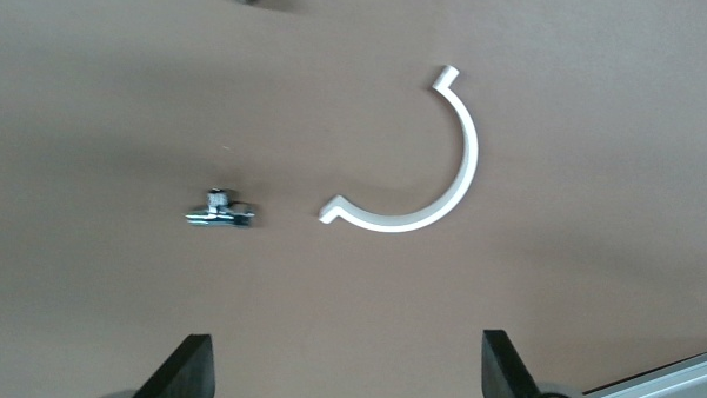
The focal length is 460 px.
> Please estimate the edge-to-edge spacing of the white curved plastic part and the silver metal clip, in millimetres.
67 millimeters.
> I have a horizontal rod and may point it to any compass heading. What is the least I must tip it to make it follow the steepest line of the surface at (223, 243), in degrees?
0 degrees.
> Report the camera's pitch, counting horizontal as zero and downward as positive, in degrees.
70 degrees.
